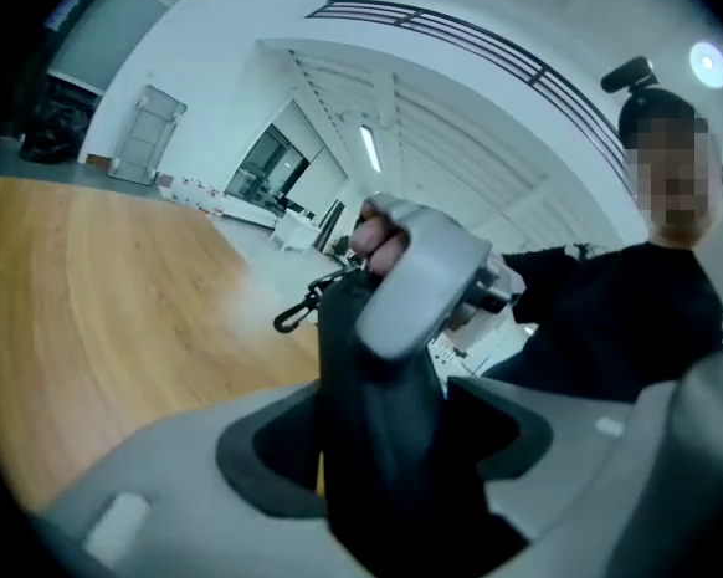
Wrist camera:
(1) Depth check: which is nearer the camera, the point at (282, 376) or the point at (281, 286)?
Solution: That's the point at (282, 376).
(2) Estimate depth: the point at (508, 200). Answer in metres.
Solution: About 1.6 m from the camera.
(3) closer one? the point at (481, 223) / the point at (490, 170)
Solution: The point at (490, 170) is in front.
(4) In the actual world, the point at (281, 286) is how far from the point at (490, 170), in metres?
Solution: It comes to 3.2 m.
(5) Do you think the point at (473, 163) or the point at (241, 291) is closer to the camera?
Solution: The point at (241, 291) sits closer.
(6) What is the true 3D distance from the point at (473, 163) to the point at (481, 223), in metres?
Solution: 1.1 m or so.
